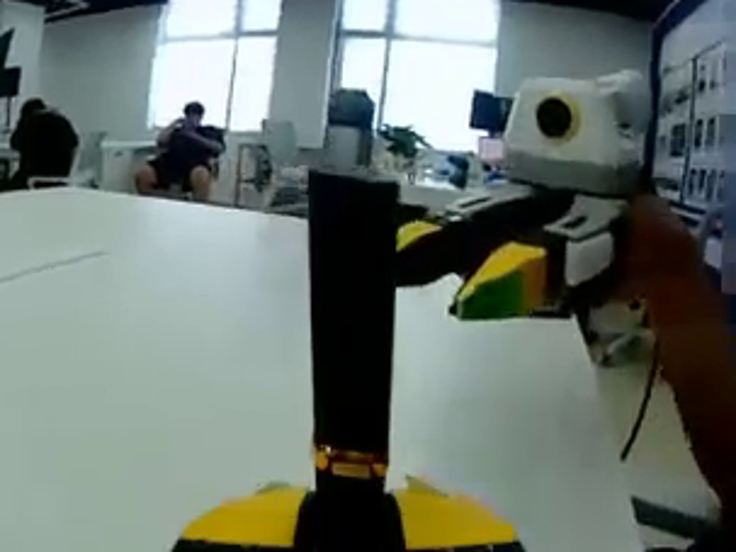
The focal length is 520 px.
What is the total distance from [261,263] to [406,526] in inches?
22.40

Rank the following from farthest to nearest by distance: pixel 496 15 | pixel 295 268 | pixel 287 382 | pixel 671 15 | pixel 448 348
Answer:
pixel 496 15, pixel 671 15, pixel 295 268, pixel 448 348, pixel 287 382

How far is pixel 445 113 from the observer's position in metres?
4.565

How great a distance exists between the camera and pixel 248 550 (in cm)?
8.1

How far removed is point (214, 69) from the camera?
16.742 feet

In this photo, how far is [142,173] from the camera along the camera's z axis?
3920mm

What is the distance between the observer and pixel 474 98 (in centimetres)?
409.0

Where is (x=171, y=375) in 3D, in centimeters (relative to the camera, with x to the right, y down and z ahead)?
(-13.4, 7.0, 32.8)

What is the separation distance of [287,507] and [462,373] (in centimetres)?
30.3

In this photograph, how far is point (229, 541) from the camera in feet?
0.272

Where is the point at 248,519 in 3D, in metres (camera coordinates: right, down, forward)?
(-0.023, 0.048, 0.091)

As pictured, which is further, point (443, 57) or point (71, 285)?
point (443, 57)

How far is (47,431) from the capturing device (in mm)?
235

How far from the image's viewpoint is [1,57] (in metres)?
2.672

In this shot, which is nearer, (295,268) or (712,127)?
(295,268)

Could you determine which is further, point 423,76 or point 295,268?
point 423,76

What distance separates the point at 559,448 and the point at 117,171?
4409 mm

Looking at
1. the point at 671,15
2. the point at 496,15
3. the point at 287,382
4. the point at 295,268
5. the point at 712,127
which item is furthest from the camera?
the point at 496,15

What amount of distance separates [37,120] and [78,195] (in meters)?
2.535

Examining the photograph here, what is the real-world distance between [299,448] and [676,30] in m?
4.062

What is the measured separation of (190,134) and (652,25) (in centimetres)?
438.8

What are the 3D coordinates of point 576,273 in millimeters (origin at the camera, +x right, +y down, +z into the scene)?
(101, 0, 233)

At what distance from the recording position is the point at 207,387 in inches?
12.63
